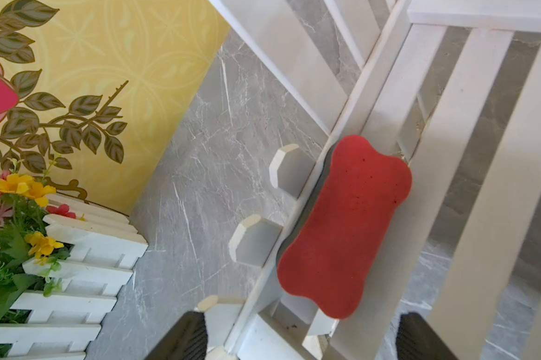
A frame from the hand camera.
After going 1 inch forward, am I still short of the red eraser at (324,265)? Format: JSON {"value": true}
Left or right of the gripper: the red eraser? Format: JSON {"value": "right"}
